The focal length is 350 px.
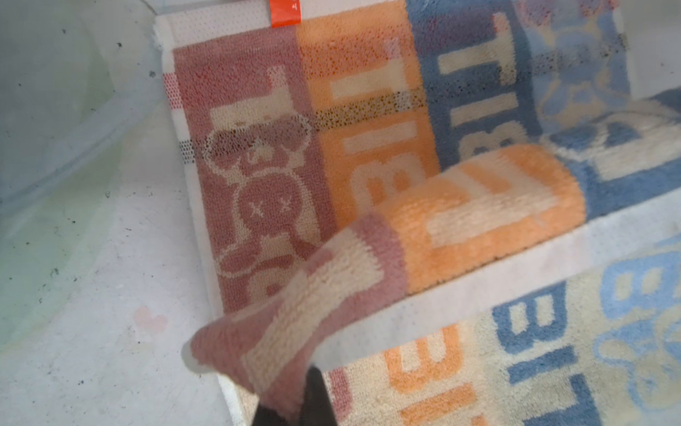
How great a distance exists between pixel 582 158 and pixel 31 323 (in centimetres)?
23.1

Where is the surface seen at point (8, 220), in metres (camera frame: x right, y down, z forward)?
(-0.154, 0.004, 0.146)

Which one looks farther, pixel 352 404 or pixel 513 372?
pixel 513 372

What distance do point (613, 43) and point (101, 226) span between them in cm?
29.5

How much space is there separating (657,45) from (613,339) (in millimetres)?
162

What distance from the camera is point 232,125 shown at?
0.556ft

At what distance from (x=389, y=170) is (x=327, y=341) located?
11.7cm

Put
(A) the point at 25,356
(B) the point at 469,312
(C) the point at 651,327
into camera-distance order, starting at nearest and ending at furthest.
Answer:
(B) the point at 469,312 → (A) the point at 25,356 → (C) the point at 651,327

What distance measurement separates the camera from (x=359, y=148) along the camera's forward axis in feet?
0.616

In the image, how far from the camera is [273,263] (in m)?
0.180

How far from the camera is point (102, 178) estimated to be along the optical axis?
155 millimetres

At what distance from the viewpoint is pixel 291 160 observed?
7.05 inches

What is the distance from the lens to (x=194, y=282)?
171mm

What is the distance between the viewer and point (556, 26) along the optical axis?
0.699ft

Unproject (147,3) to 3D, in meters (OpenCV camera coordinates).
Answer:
(-0.093, -0.094, 0.154)

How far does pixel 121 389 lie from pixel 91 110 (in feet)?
0.416

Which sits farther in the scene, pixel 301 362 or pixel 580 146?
pixel 580 146

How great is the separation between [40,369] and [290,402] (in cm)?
15.2

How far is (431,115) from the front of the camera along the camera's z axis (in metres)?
0.197

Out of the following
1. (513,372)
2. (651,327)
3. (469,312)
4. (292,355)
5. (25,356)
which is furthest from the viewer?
(651,327)

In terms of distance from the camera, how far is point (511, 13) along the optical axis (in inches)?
8.07

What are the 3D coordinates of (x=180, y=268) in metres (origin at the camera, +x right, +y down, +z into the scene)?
(-0.080, 0.025, 0.168)

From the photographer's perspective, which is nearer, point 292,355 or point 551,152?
point 292,355
